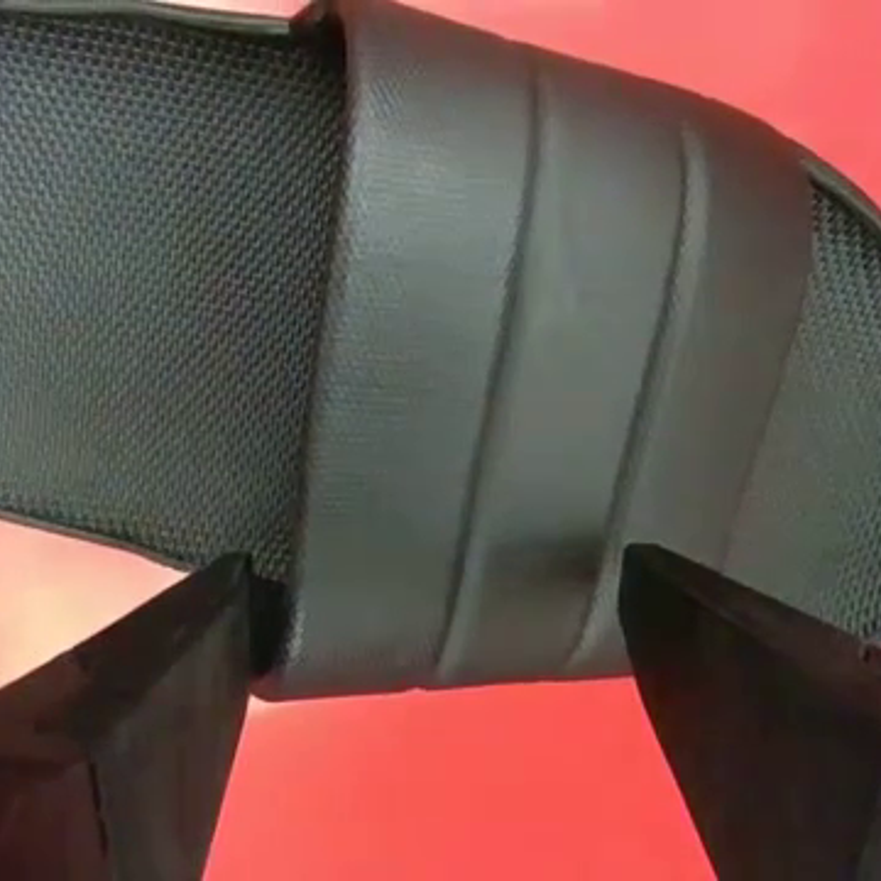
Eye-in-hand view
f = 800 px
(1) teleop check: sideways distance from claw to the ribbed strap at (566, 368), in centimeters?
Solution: It's 1.4 cm right.
